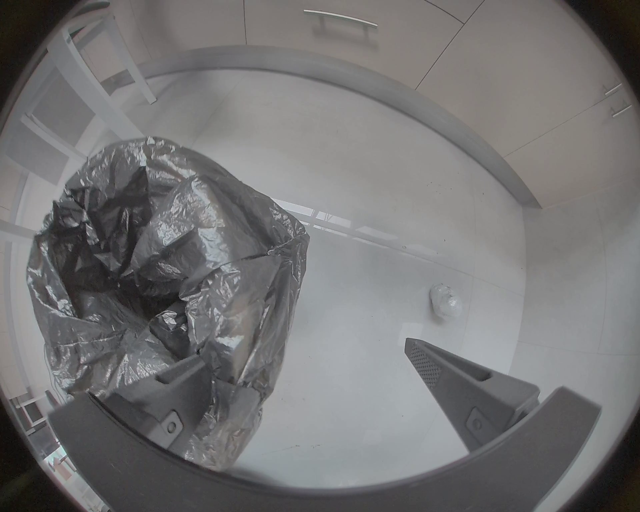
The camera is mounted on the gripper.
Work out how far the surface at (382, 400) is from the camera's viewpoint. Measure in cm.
Roughly 31.5 centimetres
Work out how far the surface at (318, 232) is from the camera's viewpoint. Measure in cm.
Roughly 32.9 centimetres
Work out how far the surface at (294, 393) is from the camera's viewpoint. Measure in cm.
Roughly 28.5 centimetres
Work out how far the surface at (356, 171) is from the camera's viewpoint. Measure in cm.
Roughly 36.0 centimetres
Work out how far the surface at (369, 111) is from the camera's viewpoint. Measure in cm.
Roughly 39.3 centimetres
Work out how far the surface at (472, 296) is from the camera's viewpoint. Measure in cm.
Roughly 38.6 centimetres
